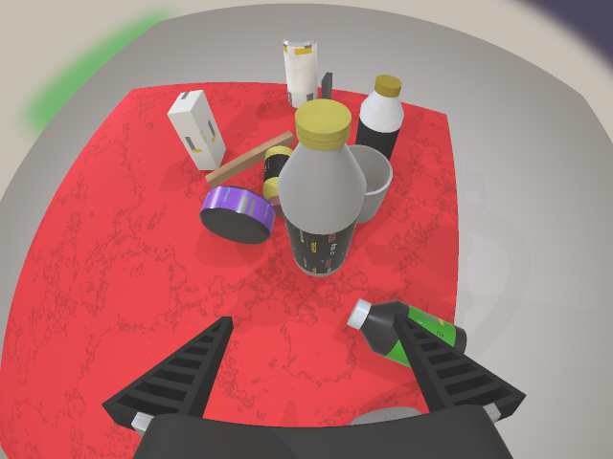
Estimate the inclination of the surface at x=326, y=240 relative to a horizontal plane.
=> about 90°
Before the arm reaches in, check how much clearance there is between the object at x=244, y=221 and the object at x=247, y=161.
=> about 5.7 cm
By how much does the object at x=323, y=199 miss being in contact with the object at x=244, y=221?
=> about 2.3 cm
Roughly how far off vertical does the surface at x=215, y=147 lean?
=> about 0°
